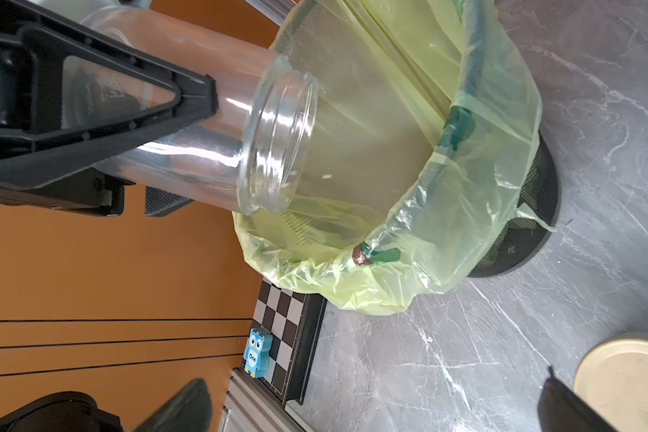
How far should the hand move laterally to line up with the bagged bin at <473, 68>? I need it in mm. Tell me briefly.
Probably 47 millimeters to the right.
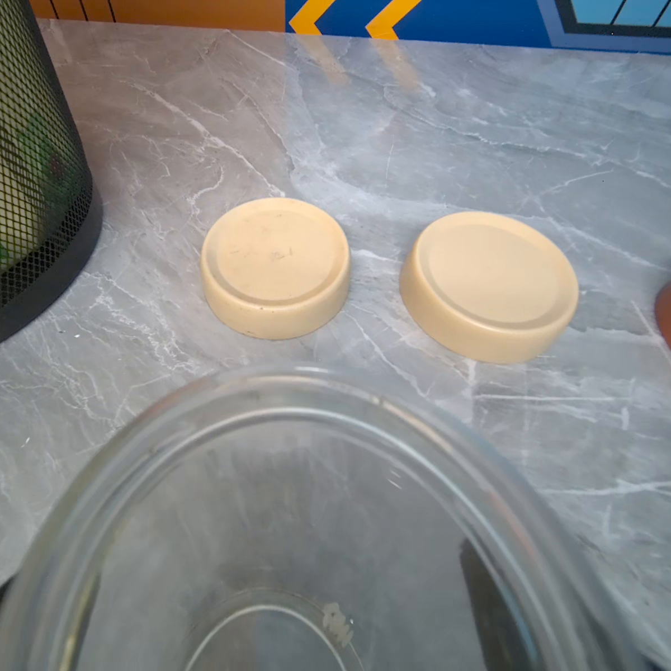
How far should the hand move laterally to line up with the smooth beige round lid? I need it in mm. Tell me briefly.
Probably 4 millimeters to the left.
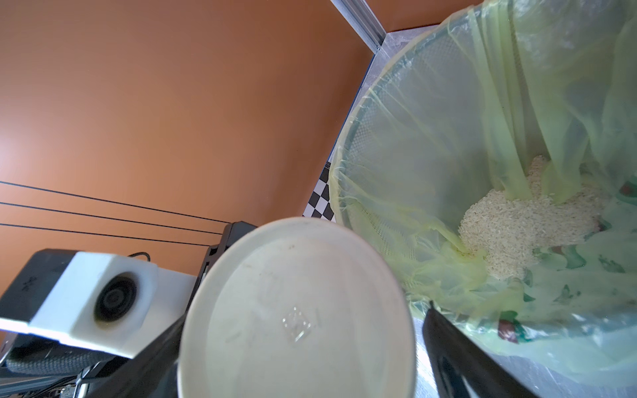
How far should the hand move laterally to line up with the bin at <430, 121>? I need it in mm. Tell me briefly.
Probably 138 millimeters to the right.
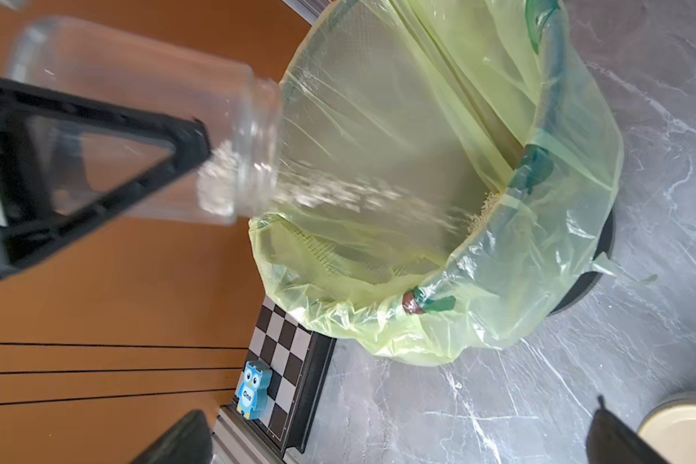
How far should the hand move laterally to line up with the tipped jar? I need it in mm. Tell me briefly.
Probably 113 millimeters to the left.
